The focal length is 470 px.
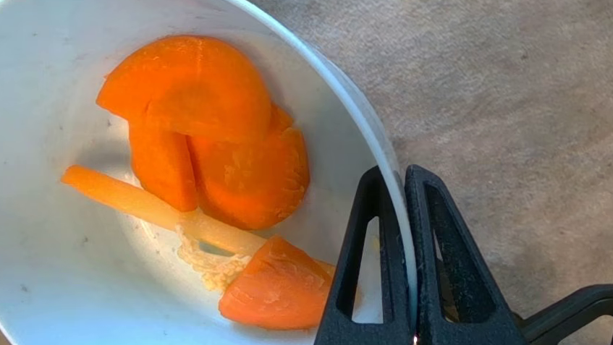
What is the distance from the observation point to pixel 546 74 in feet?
2.211

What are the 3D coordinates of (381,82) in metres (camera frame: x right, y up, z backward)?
(0.118, 0.139, -0.719)

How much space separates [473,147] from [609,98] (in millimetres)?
218

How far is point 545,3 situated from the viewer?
653 mm

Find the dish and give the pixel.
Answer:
(44, 280)

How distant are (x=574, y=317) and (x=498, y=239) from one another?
534 millimetres

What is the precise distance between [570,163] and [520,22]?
0.771 feet

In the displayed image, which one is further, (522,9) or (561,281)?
(561,281)

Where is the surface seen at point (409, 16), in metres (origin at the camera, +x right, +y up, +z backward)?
(0.155, 0.232, -0.690)

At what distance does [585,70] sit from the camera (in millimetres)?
663

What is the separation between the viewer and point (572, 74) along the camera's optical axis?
0.668 m

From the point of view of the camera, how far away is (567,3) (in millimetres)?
647

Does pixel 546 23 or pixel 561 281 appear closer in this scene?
pixel 546 23

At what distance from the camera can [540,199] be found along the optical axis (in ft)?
2.365

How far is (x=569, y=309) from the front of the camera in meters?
0.243

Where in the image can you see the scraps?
[210,143]

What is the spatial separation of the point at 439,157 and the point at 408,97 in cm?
10.8

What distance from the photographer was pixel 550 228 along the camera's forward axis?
2.393 feet
